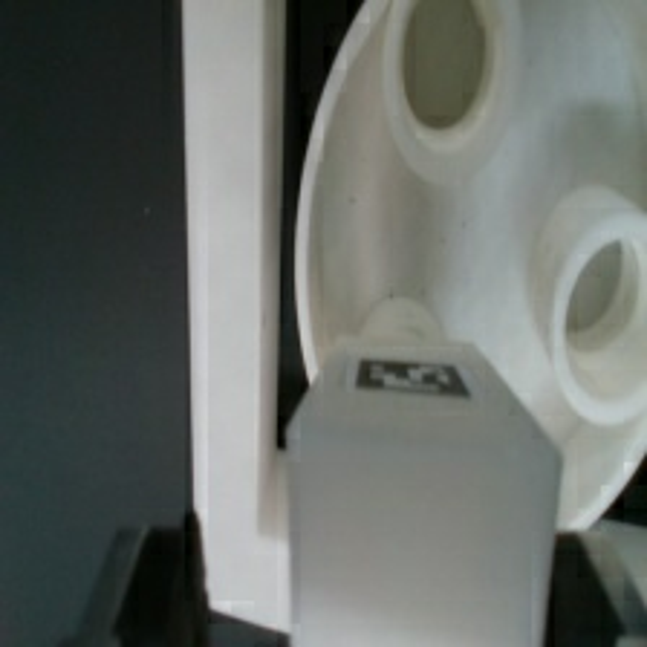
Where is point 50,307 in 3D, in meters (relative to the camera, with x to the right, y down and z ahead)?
(-0.099, -0.002, 0.163)

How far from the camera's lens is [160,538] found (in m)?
0.08

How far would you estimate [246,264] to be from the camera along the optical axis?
0.12 metres

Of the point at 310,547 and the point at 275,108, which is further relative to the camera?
the point at 275,108

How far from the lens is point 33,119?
14.9 cm

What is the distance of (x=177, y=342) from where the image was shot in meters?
0.16

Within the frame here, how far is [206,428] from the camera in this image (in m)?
0.13

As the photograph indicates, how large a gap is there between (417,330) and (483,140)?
0.118 ft

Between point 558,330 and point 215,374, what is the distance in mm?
92

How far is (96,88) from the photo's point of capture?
0.14 meters

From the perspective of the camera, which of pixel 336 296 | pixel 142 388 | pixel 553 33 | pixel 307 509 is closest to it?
pixel 307 509

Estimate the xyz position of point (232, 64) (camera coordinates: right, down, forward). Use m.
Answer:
(-0.023, -0.035, 0.111)

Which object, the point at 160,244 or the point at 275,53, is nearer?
the point at 275,53

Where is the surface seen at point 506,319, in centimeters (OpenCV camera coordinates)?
(5.4, 0.0, 13.9)

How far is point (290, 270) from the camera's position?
0.15 meters

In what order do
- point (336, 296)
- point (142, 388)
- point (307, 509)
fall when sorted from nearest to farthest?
point (307, 509) → point (336, 296) → point (142, 388)

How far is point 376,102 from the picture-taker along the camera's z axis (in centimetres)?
12.8

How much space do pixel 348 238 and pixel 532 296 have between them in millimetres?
54

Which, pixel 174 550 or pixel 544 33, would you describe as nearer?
pixel 174 550

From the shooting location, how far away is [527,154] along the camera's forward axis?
12.9 centimetres

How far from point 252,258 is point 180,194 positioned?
0.04 m

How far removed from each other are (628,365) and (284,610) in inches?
4.19
